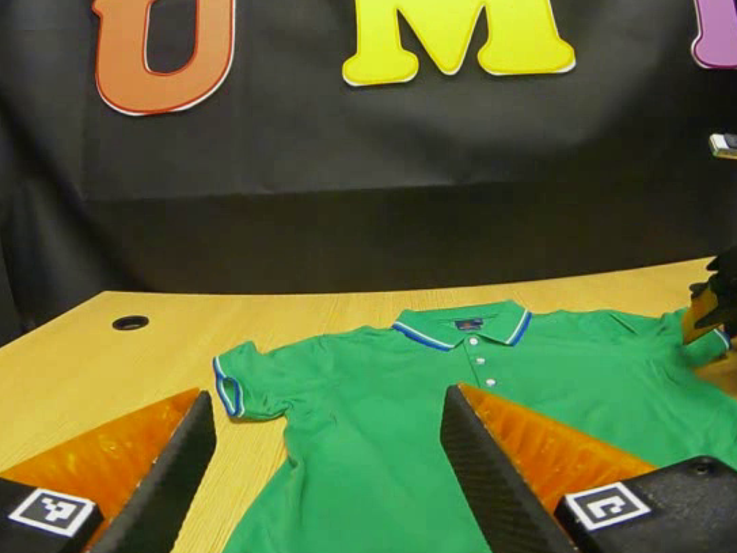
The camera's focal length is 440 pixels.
The wooden counter @ (14, 397) sits 324 millimeters from the camera.
The camera's distance to the point at (604, 113) is greater than its distance to the green shirt @ (407, 465) by 275 millimeters.
From where the picture was taken, the point at (50, 337) is about 475 millimeters away.
The distance of the point at (481, 344) from the wooden counter @ (14, 397) is about 505 millimeters.
Of the point at (27, 276) and the point at (493, 79), the more remote from the camera is the point at (27, 276).
